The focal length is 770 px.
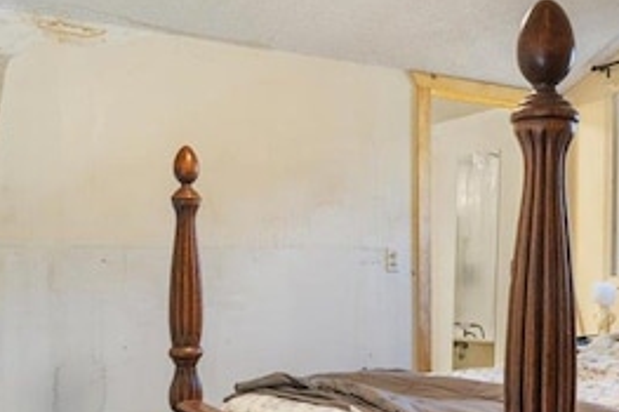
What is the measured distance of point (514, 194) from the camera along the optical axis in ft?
17.7

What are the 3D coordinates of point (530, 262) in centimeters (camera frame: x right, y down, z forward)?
(31, 8, 104)

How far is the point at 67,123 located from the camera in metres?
3.47

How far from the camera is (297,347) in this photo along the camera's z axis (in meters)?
3.82

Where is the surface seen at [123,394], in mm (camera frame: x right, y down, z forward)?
(-782, 820, 3450)

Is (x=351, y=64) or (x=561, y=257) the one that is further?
(x=351, y=64)

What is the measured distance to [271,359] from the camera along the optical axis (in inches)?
148

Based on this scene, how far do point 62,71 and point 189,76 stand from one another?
1.71 feet

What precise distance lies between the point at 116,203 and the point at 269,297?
0.80 m

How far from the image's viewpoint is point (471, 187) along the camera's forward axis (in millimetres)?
5730

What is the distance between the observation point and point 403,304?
4.08 metres

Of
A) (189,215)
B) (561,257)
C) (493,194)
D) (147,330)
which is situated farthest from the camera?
(493,194)

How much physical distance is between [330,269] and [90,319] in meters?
1.14

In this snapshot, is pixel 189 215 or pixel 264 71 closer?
pixel 189 215

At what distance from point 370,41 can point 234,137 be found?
32.5 inches

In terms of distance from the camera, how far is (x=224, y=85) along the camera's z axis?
376 cm

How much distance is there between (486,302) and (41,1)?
3.46 meters

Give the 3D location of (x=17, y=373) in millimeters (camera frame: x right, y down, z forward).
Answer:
(-1146, 684, 3301)

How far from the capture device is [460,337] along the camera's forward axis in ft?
18.6

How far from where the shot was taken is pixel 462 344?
5674 millimetres

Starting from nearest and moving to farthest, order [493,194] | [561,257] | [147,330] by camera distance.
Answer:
[561,257] < [147,330] < [493,194]

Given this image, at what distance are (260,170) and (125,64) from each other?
0.73 meters

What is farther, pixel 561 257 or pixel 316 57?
pixel 316 57
